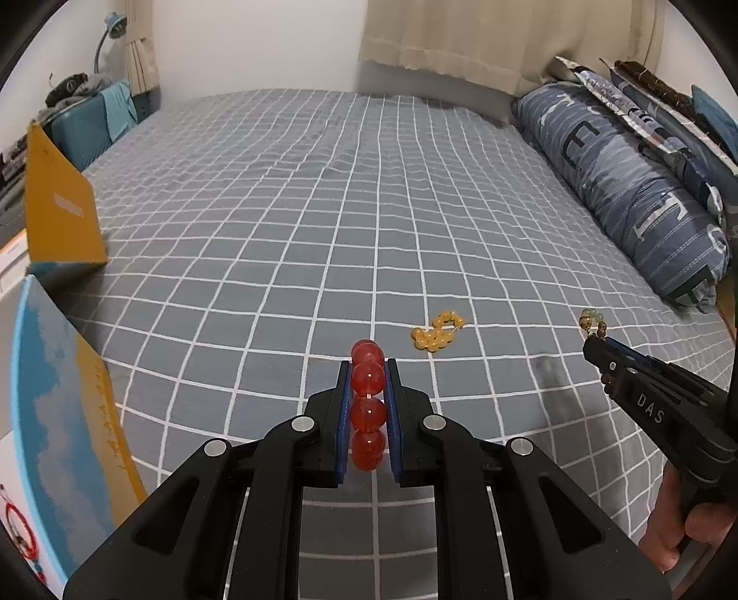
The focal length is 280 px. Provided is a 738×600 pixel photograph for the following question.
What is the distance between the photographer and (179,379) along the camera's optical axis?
0.595 feet

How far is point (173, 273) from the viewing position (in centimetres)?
25.7

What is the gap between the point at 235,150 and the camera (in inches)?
20.42

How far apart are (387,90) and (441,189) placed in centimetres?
64.4

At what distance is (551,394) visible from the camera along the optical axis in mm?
207

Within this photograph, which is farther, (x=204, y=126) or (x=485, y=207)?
(x=204, y=126)

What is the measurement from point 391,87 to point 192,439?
1.095 meters

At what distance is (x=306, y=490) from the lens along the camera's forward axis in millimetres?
147

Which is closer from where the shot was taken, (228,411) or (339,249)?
(228,411)

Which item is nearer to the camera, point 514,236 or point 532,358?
point 532,358

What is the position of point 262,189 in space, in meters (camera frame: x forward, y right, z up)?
(0.402, -0.165, 0.180)

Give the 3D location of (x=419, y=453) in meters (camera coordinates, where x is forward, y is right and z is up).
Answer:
(0.066, 0.014, -0.039)

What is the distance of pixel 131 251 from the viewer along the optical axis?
275 mm

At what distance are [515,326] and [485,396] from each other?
0.094 m

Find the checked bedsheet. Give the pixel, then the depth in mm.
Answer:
[322, 208], 374 mm

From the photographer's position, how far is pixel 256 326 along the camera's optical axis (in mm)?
228

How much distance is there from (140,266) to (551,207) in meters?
0.747

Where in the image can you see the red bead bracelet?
(367, 406)

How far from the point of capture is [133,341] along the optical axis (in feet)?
0.631
